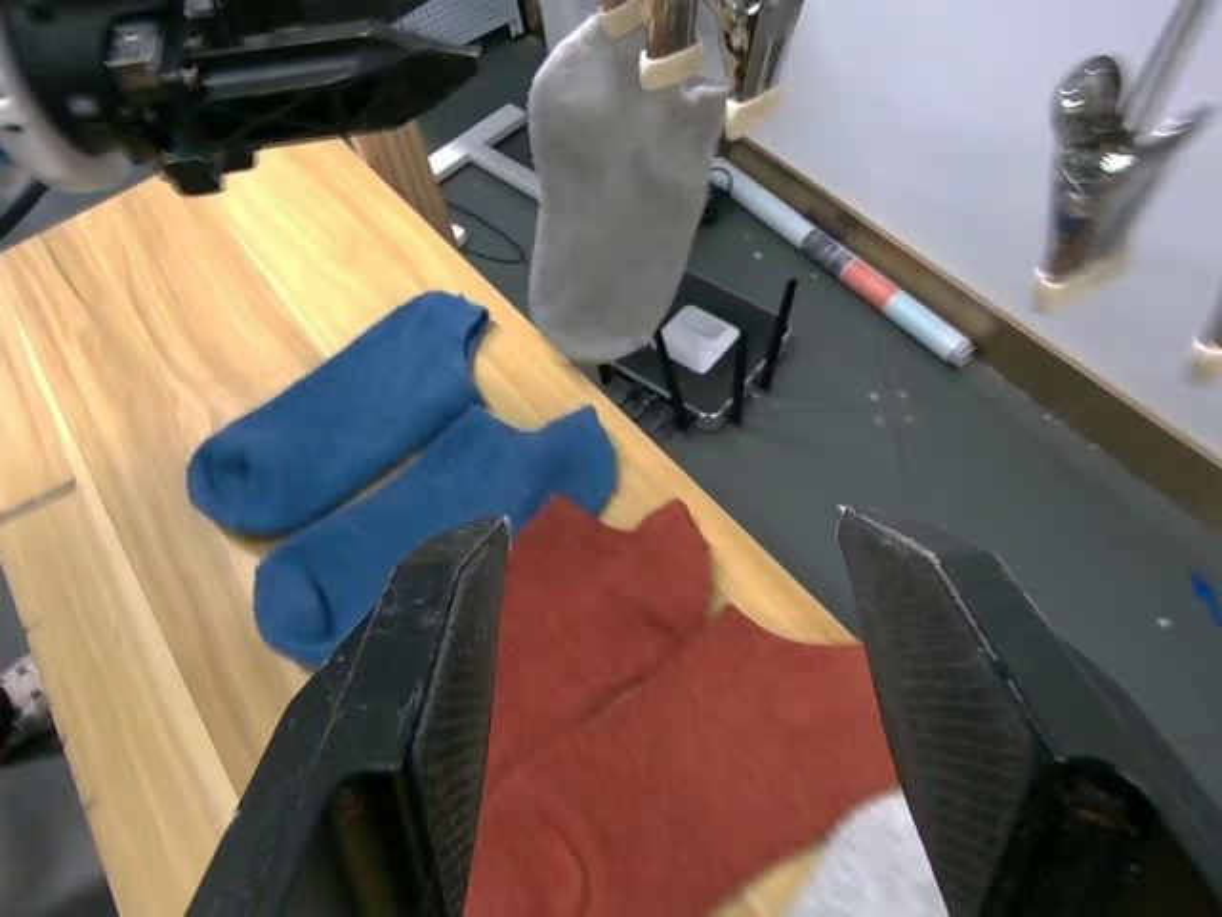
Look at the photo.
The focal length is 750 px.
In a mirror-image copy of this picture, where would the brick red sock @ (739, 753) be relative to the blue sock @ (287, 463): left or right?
left
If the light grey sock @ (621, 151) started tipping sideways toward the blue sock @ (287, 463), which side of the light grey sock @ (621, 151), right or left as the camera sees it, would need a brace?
left
